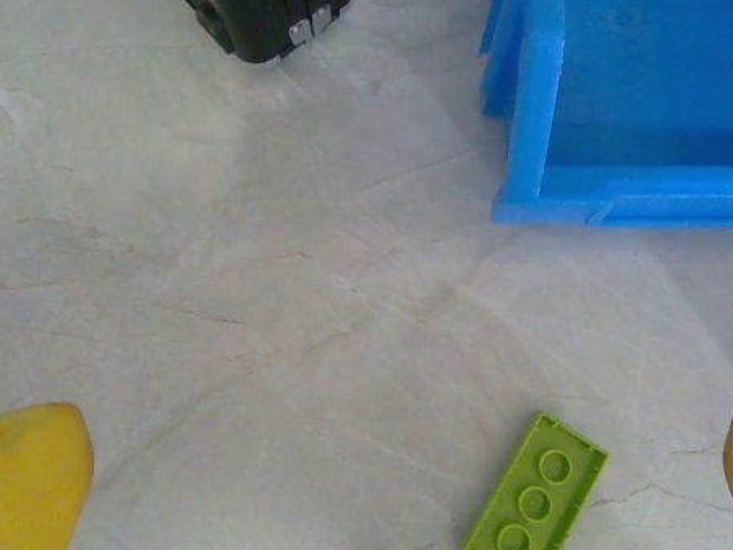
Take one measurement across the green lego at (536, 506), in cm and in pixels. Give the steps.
Physical size ≈ 3.0 cm
Edge pixels: (499, 485), (571, 526)
Size in pixels = √((571 − 499)² + (526 − 485)²) = 83 px
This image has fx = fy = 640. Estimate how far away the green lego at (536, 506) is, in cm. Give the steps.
Distance = focal length × physical size ÷ size in pixels = 640 × 3.0 ÷ 83 = 23.1 cm
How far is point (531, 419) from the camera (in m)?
0.26
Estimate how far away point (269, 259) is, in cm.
28.2
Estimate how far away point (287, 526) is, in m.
0.25
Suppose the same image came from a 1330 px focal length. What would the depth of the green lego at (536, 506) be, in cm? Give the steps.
Distance = focal length × physical size ÷ size in pixels = 1330 × 3.0 ÷ 83 = 48.1 cm
